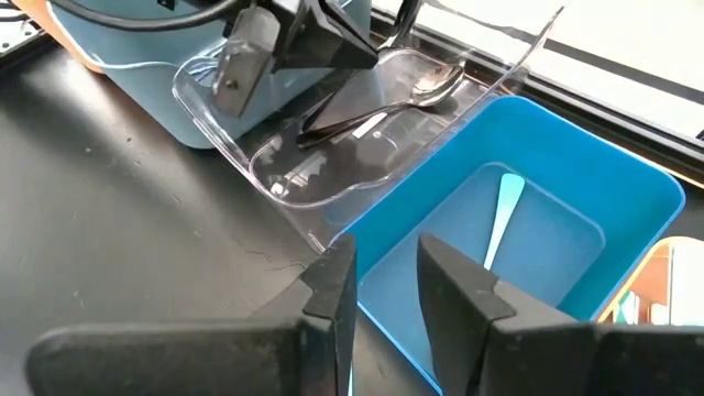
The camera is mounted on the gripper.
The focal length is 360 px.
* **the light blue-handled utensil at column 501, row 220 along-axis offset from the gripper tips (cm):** 15.6
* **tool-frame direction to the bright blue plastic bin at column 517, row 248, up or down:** down
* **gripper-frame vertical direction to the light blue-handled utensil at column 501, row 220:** down
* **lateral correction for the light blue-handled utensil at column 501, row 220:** right
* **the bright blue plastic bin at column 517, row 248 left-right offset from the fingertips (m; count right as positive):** 0.113
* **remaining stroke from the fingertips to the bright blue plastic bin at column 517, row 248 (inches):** 5.5
